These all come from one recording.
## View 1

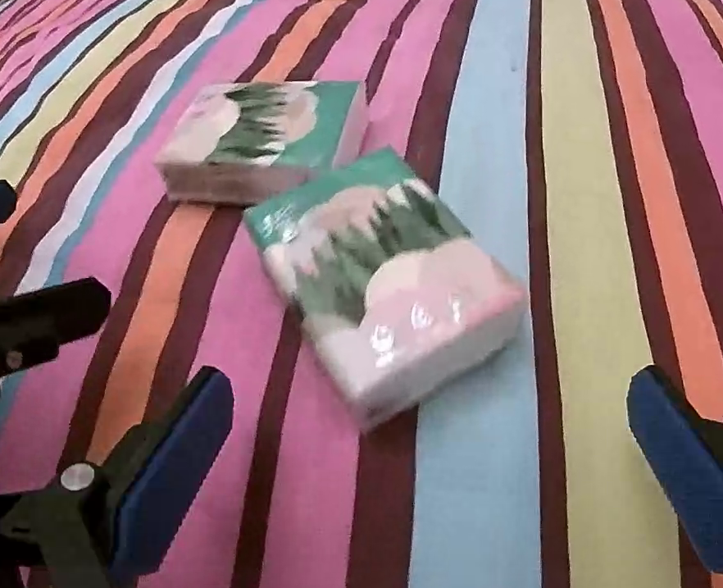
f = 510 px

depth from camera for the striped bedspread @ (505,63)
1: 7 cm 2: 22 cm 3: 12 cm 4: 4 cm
2: 22 cm
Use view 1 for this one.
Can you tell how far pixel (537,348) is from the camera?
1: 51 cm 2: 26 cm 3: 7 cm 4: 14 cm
4: 14 cm
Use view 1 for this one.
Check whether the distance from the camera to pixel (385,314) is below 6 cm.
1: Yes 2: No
2: No
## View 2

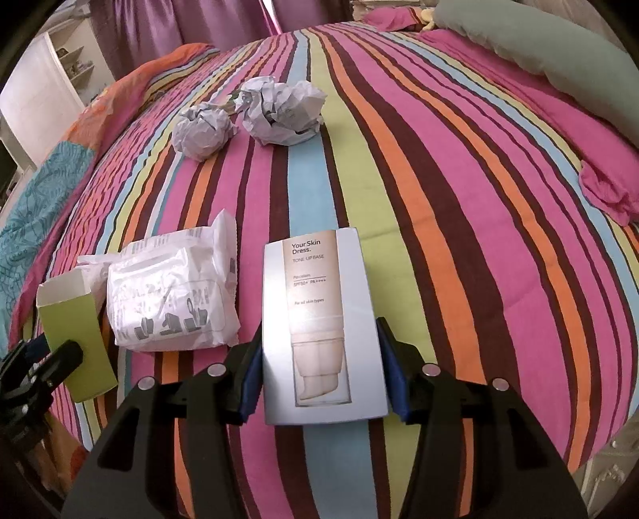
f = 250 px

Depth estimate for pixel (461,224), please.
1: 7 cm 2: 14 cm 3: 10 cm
2: 14 cm
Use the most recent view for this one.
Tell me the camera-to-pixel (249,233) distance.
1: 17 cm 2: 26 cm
1: 17 cm
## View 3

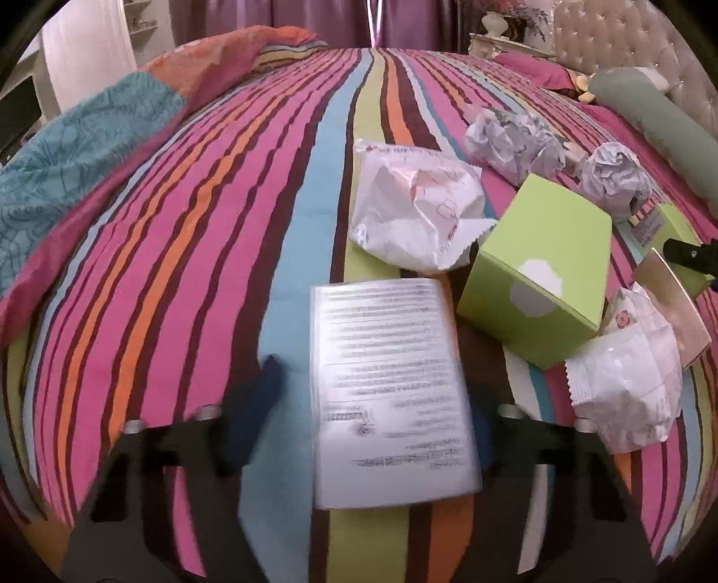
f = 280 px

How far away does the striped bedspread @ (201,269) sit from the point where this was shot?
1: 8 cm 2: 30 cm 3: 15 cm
3: 15 cm
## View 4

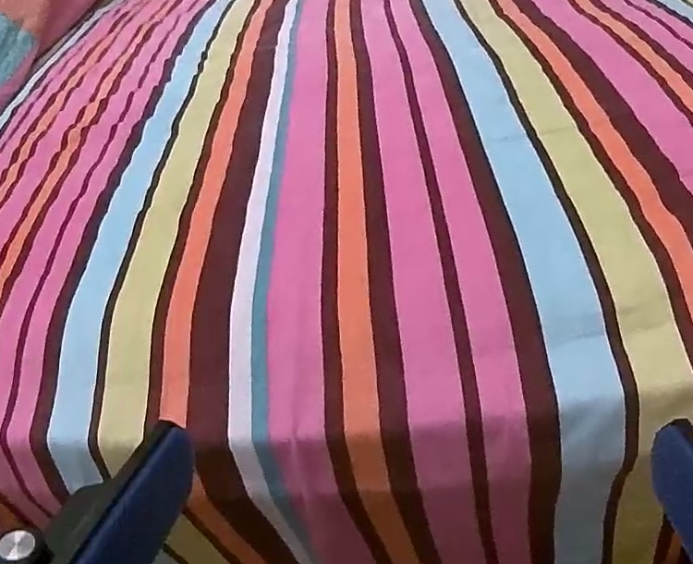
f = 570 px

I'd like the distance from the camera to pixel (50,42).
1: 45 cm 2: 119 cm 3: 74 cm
3: 74 cm
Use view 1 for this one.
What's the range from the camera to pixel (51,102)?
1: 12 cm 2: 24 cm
2: 24 cm
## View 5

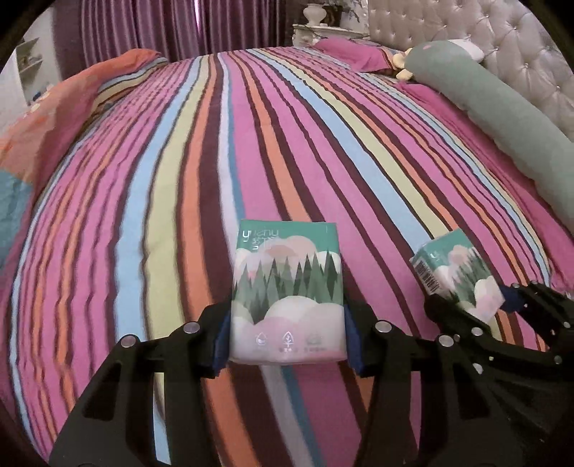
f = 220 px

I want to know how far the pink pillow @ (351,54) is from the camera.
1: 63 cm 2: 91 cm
1: 63 cm
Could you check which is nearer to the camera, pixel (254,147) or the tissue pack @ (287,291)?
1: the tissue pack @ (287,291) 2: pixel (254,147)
1: the tissue pack @ (287,291)
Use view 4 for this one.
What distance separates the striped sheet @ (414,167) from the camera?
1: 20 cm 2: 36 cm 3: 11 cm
2: 36 cm
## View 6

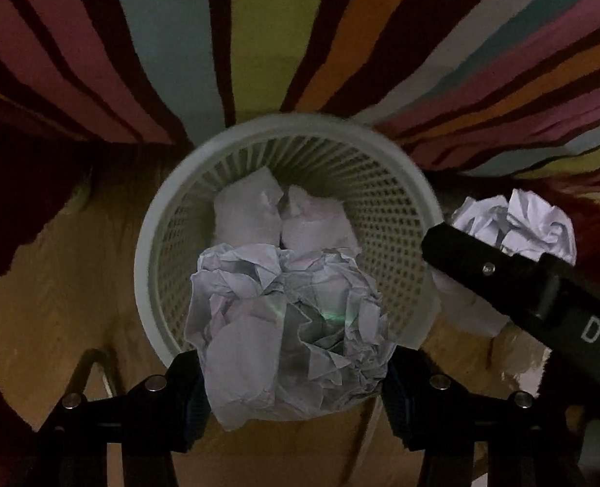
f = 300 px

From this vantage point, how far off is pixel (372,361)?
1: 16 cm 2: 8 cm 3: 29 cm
2: 8 cm
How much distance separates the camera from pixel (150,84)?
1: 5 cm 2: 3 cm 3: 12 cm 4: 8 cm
3: 12 cm
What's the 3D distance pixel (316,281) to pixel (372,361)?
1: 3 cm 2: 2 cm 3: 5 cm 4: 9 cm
1: 3 cm
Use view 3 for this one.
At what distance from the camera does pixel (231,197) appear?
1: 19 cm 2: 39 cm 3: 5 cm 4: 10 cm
1: 19 cm
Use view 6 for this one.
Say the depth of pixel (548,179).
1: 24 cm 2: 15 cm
1: 24 cm
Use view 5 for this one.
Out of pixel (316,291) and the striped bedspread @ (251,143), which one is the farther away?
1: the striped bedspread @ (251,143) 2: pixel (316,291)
1: the striped bedspread @ (251,143)
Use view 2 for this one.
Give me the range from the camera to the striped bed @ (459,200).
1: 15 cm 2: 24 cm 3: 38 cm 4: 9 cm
1: 15 cm
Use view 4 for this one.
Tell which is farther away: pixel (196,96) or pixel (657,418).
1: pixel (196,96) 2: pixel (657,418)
1: pixel (196,96)
